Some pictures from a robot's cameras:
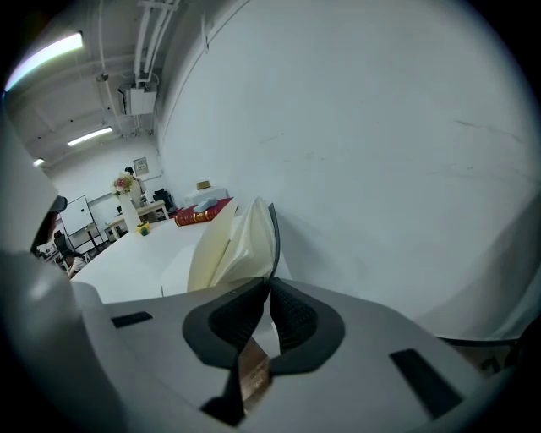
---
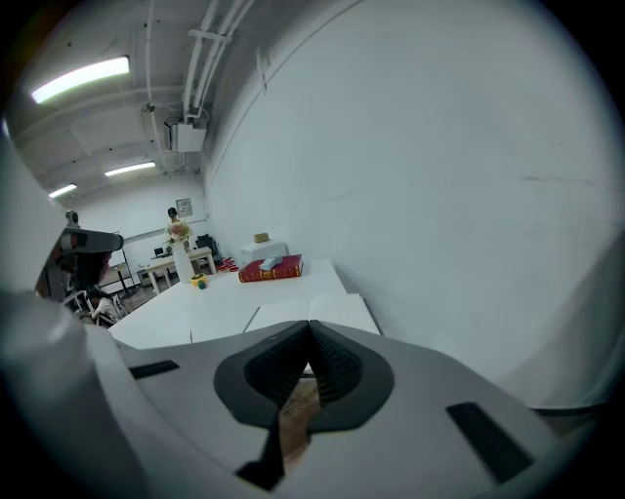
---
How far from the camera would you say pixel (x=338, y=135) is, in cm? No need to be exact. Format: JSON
{"estimate_cm": 58}
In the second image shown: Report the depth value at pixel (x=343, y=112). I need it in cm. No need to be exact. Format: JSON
{"estimate_cm": 52}
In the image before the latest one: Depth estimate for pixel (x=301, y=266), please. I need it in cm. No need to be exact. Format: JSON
{"estimate_cm": 75}
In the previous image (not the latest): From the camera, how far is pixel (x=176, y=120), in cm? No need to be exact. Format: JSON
{"estimate_cm": 136}
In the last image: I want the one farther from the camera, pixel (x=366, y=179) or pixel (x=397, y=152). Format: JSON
{"estimate": "pixel (x=366, y=179)"}
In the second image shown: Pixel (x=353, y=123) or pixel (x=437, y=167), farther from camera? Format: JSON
{"estimate": "pixel (x=353, y=123)"}
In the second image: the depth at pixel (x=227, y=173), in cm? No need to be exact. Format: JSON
{"estimate_cm": 188}
